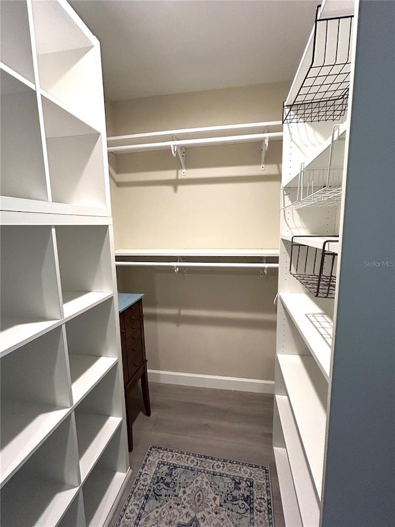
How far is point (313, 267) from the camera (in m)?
1.460
